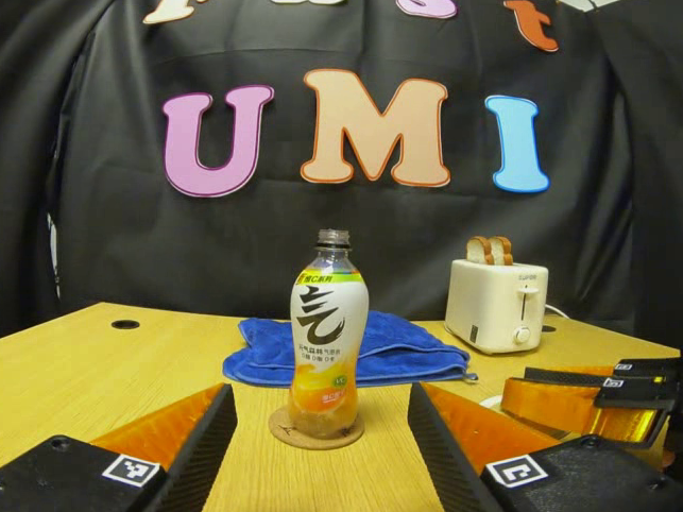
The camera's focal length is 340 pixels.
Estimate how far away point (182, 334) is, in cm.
51.5
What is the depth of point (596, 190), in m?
0.668
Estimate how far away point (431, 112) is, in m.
0.713
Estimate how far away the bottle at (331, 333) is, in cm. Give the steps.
True size ≈ 5.2 cm
Edge pixels: (292, 333), (363, 334)
Size in pixels = √((363 − 292)² + (334 − 333)²) = 71 px
Distance = focal length × true size ÷ size in pixels = 340 × 5.2 ÷ 71 = 24.9 cm
